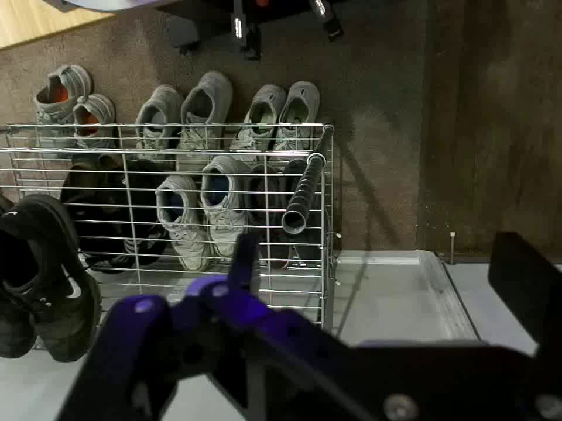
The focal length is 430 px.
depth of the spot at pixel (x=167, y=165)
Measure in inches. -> 48.8 in
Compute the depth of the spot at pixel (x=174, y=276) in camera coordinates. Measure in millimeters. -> 1270 mm
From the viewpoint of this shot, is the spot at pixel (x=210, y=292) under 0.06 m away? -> No
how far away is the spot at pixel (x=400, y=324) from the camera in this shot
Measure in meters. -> 1.008 m
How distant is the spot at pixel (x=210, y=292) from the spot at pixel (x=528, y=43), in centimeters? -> 134.7 cm
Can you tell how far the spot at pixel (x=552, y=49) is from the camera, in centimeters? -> 115.6 cm
